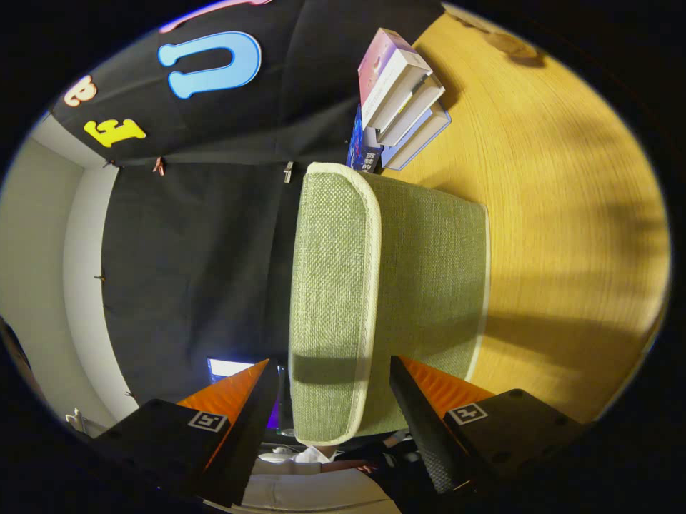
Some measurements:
Q: closest to cam between the stacked books @ (402, 101) and the storage box @ (371, 299)?
A: The storage box is in front.
Q: The point at (294, 353) and the point at (252, 165): which one is nearer to the camera?
A: The point at (294, 353).
Q: Is the point at (362, 308) less than 9 centimetres from the camera?
A: Nope.
Q: Tell me how far into the scene the point at (222, 190) sits, measured from the camera. (Unit: cm)
A: About 101.1 centimetres from the camera.
Q: Need the closer of the point at (529, 243) and the point at (193, 374) to the camera.
A: The point at (529, 243) is closer.
Q: depth of the point at (219, 315)
(Unit: cm)
A: I'd say 97.7 centimetres.
